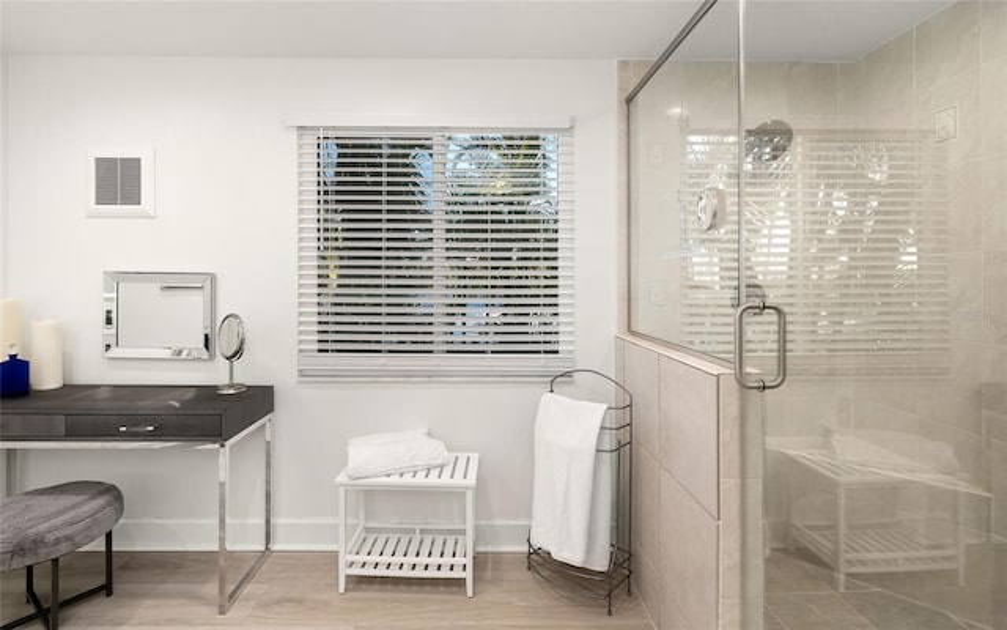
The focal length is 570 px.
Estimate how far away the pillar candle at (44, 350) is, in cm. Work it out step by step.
Opposite edges: (46, 319), (46, 390)
Actual size ≈ 33.0 cm
Apparent size = 390 − 319 = 71 px
Distance = focal length × actual size ÷ apparent size = 570 × 33.0 ÷ 71 = 264.9 cm
